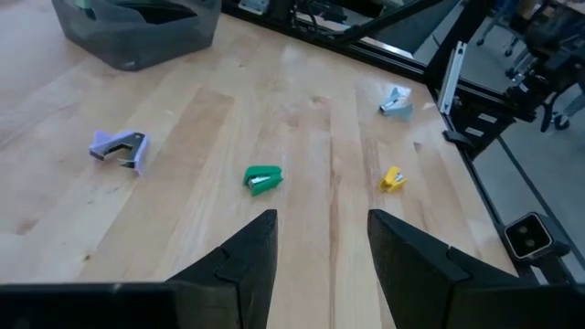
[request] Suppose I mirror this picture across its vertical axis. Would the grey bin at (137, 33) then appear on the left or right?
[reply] Right
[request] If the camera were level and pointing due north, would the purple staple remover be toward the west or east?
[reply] West
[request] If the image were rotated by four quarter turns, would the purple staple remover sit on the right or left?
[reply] Left
